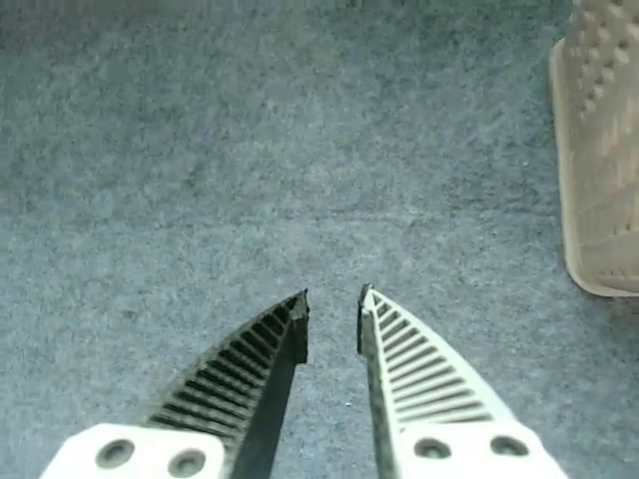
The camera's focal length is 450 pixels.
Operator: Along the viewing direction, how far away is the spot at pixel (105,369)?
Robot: around 13.5in
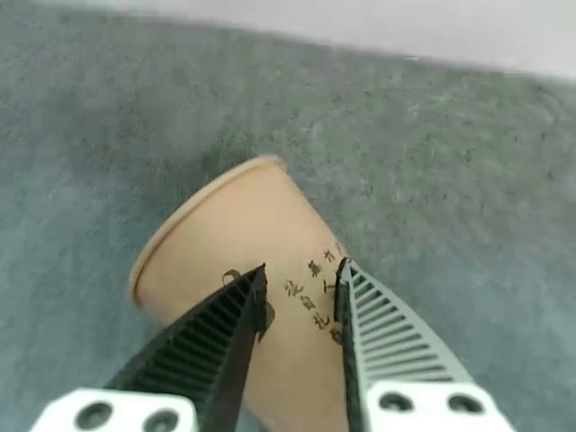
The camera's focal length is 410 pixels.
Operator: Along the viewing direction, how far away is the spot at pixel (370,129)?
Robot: around 8.1in
